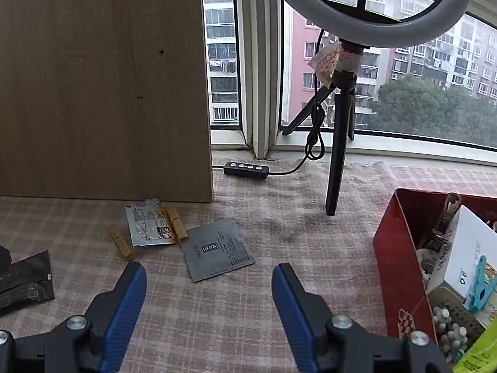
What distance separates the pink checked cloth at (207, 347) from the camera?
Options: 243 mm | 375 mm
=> 243 mm
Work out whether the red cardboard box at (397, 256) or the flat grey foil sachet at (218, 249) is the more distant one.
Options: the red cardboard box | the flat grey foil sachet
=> the flat grey foil sachet
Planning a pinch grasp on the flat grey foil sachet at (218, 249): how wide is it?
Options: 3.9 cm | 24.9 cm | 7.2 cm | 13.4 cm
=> 7.2 cm
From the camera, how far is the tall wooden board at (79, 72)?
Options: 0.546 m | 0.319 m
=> 0.319 m
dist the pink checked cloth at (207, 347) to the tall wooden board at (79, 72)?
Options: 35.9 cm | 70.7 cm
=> 35.9 cm
